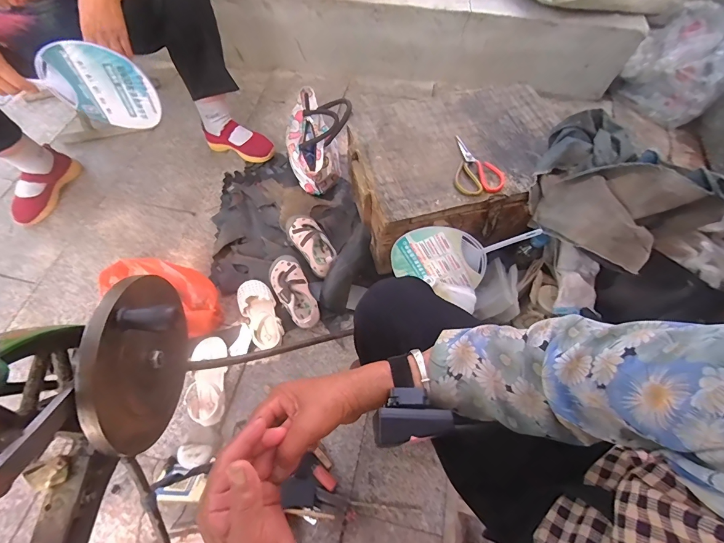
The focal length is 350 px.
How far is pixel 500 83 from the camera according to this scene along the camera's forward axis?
106.8 centimetres

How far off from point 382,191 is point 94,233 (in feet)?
2.63

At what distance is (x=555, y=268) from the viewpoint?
76.1cm

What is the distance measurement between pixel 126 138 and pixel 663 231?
1.44 metres

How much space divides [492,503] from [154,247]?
3.094 ft

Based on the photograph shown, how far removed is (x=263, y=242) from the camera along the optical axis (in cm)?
86.8

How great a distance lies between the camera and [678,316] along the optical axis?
28.06 inches

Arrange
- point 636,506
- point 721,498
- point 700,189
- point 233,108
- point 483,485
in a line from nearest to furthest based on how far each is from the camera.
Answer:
point 721,498 < point 636,506 < point 483,485 < point 700,189 < point 233,108

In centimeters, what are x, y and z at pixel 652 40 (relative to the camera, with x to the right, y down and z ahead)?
(72.6, -57.8, 87.2)

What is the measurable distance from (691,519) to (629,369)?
0.09 meters

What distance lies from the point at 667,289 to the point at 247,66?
4.558ft

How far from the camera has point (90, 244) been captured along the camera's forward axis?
929 millimetres

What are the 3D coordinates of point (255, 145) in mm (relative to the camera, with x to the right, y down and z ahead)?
(-315, -371, 1029)

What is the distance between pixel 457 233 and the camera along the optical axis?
72.4 centimetres

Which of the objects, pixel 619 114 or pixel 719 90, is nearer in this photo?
pixel 719 90

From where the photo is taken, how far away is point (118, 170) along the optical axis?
41.10 inches

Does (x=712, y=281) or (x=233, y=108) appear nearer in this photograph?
(x=712, y=281)

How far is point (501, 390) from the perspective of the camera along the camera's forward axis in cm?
32.7

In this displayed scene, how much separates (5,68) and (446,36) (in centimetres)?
101.1

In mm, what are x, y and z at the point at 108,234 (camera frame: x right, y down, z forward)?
(-687, -99, 945)

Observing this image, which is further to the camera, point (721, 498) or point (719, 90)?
point (719, 90)

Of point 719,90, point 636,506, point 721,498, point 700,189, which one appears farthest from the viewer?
point 719,90

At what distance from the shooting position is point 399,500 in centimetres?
67.6
